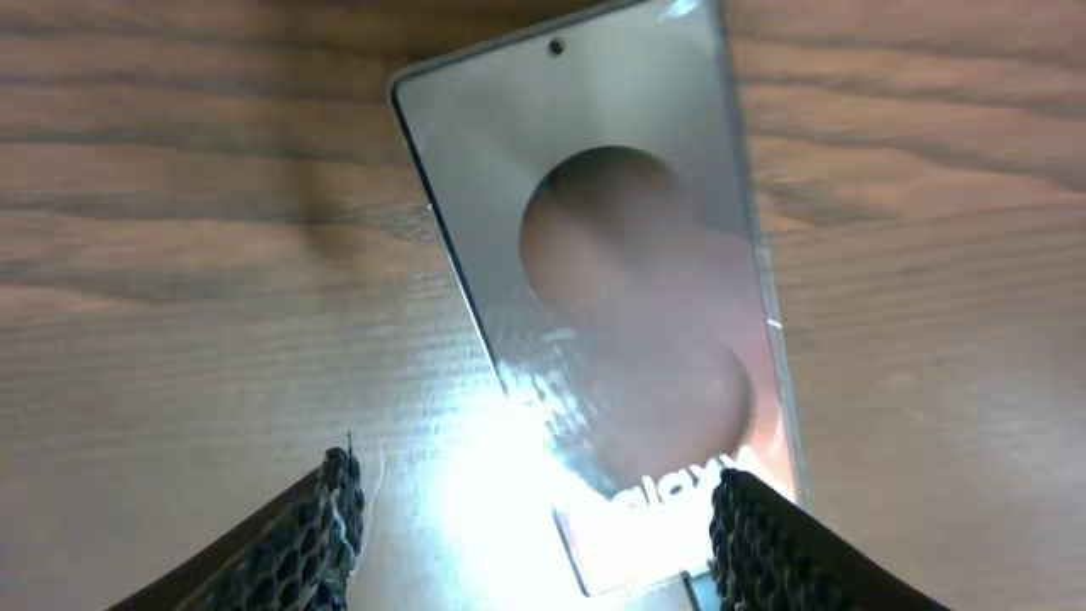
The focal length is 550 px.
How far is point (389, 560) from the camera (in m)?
0.166
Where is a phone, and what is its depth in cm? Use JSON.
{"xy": [570, 119], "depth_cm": 13.0}
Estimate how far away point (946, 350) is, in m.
0.180
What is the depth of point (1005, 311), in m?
0.180
